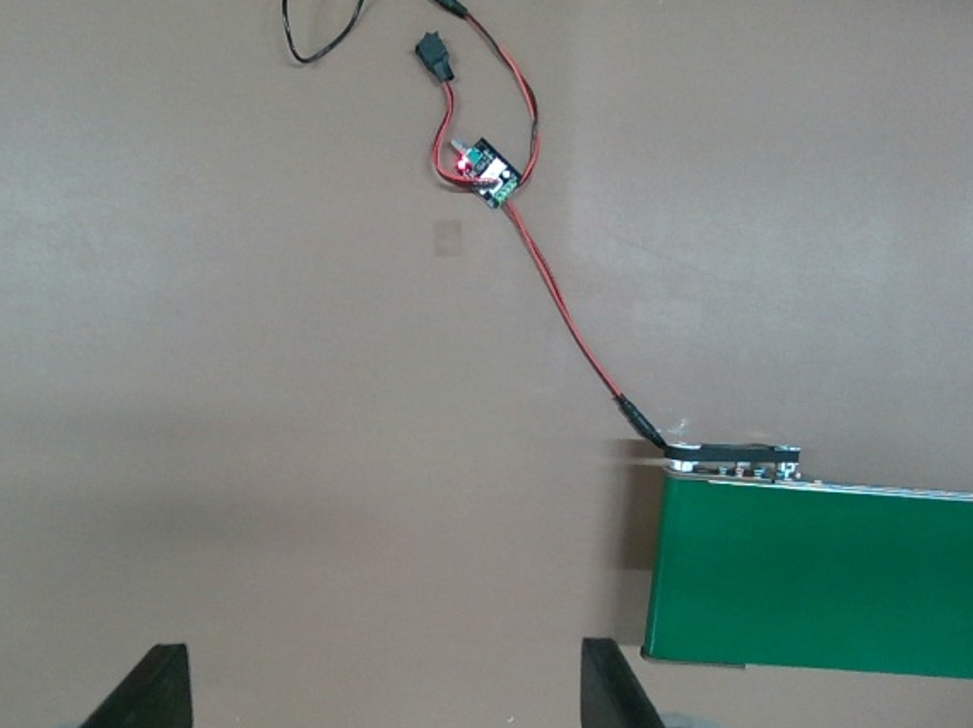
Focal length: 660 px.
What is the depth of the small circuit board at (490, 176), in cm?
54.5
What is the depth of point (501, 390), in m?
0.574
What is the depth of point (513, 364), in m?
0.572
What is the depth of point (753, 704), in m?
0.612
